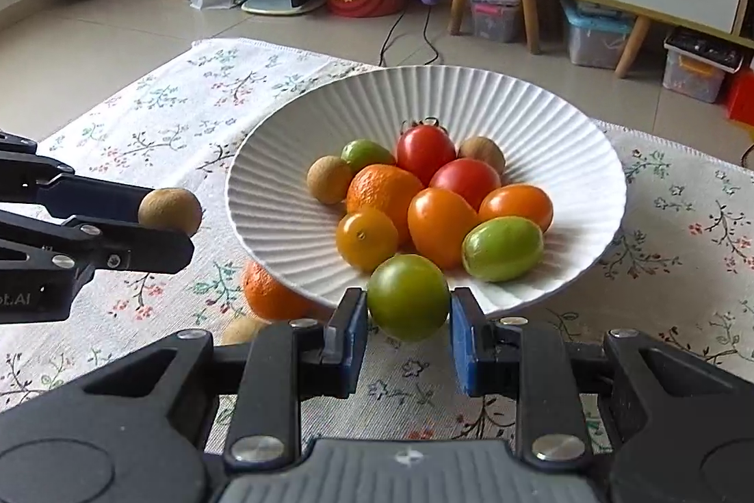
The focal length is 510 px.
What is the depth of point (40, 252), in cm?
11.4
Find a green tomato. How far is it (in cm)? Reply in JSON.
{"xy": [409, 289], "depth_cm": 13.5}
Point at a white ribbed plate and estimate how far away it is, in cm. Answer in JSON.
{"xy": [553, 147], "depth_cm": 29.4}
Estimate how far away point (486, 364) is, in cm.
9.3
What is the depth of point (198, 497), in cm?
4.5
